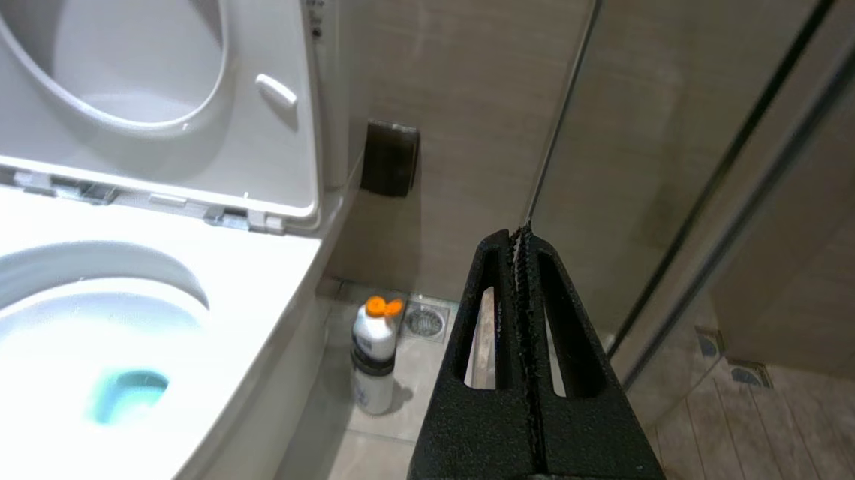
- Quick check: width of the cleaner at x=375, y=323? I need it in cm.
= 7.1
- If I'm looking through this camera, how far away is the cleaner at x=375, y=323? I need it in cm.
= 74.4
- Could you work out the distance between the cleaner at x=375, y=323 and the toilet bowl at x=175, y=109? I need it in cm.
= 38.4
